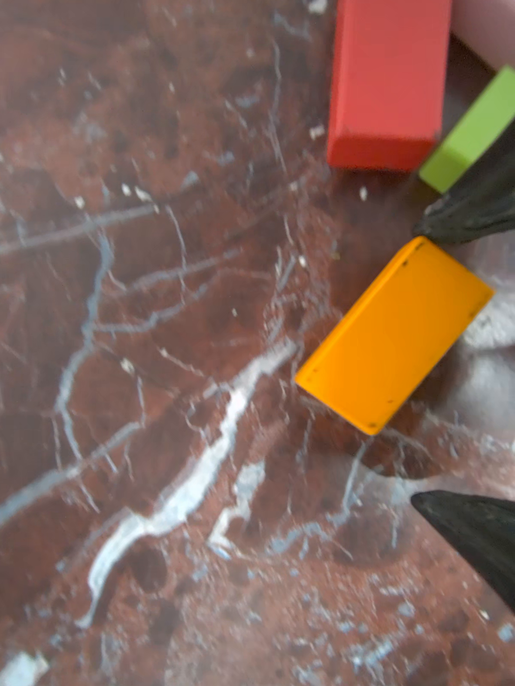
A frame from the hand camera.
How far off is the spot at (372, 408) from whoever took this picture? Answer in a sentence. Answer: Its depth is about 8.9 centimetres.
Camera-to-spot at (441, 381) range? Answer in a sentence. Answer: It's 10.3 centimetres away.
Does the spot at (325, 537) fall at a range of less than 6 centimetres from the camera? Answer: No.
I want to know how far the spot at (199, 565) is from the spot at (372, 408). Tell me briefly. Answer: About 8.1 centimetres apart.
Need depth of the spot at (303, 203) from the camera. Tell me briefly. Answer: Somewhere near 10.7 centimetres.
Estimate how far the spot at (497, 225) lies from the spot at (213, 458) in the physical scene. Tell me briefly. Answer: About 11.0 centimetres, straight-line.
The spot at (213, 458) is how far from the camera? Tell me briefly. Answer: Approximately 10.1 centimetres.
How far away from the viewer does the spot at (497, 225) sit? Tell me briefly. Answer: 8.7 centimetres from the camera.
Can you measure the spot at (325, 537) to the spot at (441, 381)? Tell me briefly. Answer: ~6.9 centimetres
